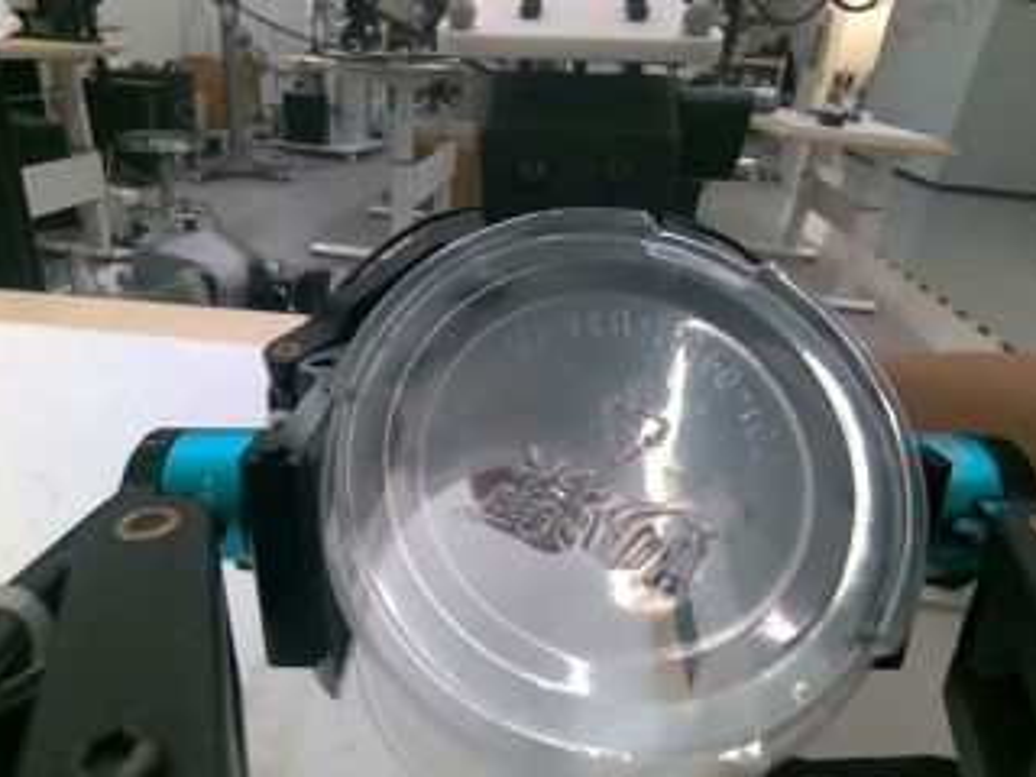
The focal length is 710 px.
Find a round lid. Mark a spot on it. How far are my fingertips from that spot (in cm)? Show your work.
Where the fingertips would meet: pixel (558, 434), depth ≈ 11.4 cm
Round lid: pixel (626, 493), depth ≈ 8.7 cm
Forward = object depth - fingertip depth = 8.7 - 11.4 = -2.7 cm
Right of the fingertips ≈ 0.6 cm
Down from the fingertips ≈ 0.6 cm
Straight-line distance = √(forward² + right² + down²) = √((-2.7)² + 0.6² + 0.6²) = 2.8 cm
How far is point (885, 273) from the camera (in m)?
3.218
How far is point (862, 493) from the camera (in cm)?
8.3
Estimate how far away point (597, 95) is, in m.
0.155
